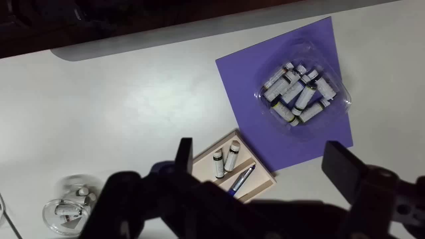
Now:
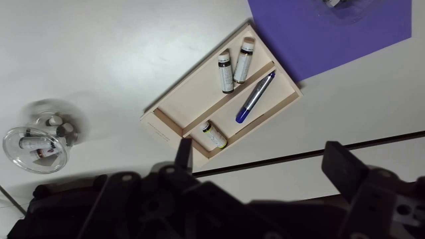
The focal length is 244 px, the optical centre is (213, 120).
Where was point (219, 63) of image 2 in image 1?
[214, 158]
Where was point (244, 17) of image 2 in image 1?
[232, 127]
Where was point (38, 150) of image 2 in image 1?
[67, 215]
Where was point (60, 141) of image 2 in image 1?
[87, 209]
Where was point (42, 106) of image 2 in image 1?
[74, 179]
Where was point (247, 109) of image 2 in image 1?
[234, 190]
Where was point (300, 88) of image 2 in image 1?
[274, 176]
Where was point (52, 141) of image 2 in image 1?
[81, 210]
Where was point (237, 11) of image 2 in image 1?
[227, 123]
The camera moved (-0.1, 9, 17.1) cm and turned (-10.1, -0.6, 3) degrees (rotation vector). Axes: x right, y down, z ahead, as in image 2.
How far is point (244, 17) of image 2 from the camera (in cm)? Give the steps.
Same point in image 1: (232, 127)
Lens distortion: small
With the camera's turn undone = (232, 127) rotated by (10.1, 0.6, -3) degrees = (234, 83)
Shift in y = 83 - 17 = 66 px
Pixels from centre = 83 - 120 = -37 px
Depth = (focal length · move down - pixels from centre · move ahead) / shift = (244 · 9 - (-37) · 17.1) / 66 = (2196 - (-632.7)) / 66 = 2828.7 / 66 = 42.9 cm
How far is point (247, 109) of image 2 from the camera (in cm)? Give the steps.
Same point in image 1: (234, 190)
Lens distortion: small
With the camera's turn undone = (234, 190) rotated by (10.1, 0.6, -3) degrees = (238, 144)
Shift in y = 144 - 109 = 35 px
Pixels from centre = 144 - 120 = 24 px
Depth = (focal length · move down - pixels from centre · move ahead) / shift = (244 · 9 - 24 · 17.1) / 35 = (2196 - 410.4) / 35 = 1785.6 / 35 = 51.0 cm
